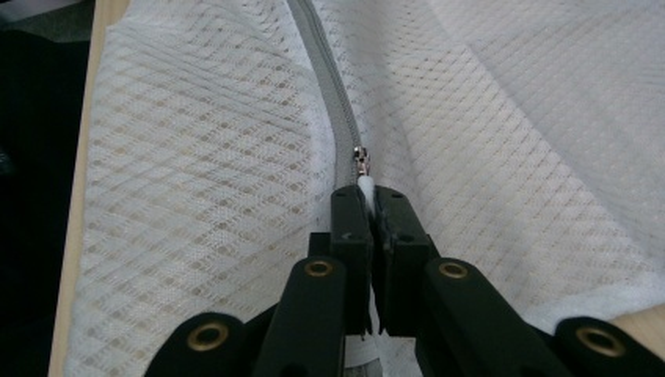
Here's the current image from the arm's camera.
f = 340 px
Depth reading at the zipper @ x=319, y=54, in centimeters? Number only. 15.5
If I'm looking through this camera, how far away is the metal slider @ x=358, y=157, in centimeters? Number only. 11.9
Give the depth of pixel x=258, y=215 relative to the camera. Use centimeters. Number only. 14.3
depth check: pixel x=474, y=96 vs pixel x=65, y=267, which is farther pixel x=474, y=96
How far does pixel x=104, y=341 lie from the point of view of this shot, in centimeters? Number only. 12.6
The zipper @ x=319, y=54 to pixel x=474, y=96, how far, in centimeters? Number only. 8.3
